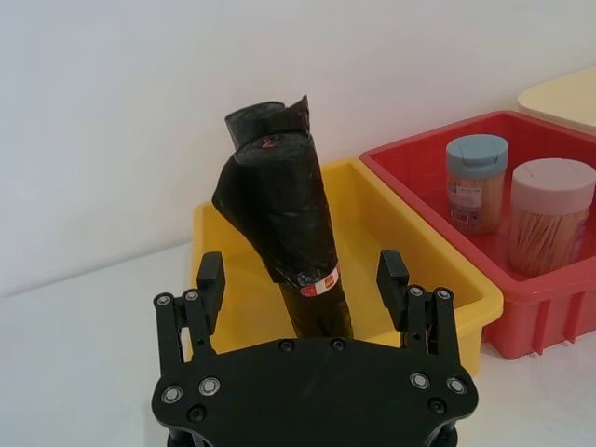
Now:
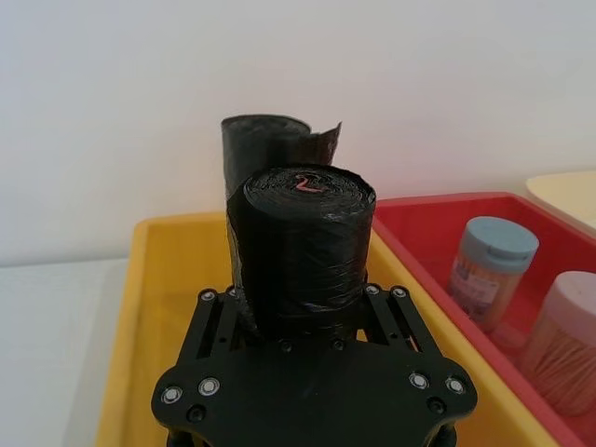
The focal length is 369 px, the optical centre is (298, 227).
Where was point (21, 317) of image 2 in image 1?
[135, 291]
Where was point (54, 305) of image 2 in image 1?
[154, 280]
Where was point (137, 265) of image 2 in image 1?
[198, 234]
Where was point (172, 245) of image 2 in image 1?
[223, 219]
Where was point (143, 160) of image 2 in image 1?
[189, 162]
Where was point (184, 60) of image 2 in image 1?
[198, 79]
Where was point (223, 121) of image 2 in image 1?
[226, 117]
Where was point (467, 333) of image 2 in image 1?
[436, 226]
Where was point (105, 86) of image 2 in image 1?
[149, 114]
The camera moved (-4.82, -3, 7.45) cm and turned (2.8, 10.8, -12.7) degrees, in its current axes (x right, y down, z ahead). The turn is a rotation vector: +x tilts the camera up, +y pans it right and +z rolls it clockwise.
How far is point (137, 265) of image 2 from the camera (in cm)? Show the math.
Same point in image 1: (198, 234)
Lens distortion: small
Corrected for the turn = (198, 234) rotated by (-2.8, -10.8, 12.7) degrees = (118, 221)
Shift in y = 221 - 265 = -44 px
Pixels from centre = 221 - 227 = -6 px
Depth = (focal length * move down - pixels from centre * move ahead) / shift = (369 * (-3) - (-6) * 7.45) / (-44) = (-1107 - (-44.7)) / (-44) = -1062.3 / (-44) = 24.1 cm
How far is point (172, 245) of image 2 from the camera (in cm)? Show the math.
Same point in image 1: (223, 219)
Lens distortion: small
Corrected for the turn = (223, 219) rotated by (-2.8, -10.8, 12.7) degrees = (149, 212)
Shift in y = 212 - 245 = -33 px
Pixels from centre = 212 - 227 = -15 px
Depth = (focal length * move down - pixels from centre * move ahead) / shift = (369 * (-3) - (-15) * 7.45) / (-33) = (-1107 - (-111.75)) / (-33) = -995.25 / (-33) = 30.2 cm
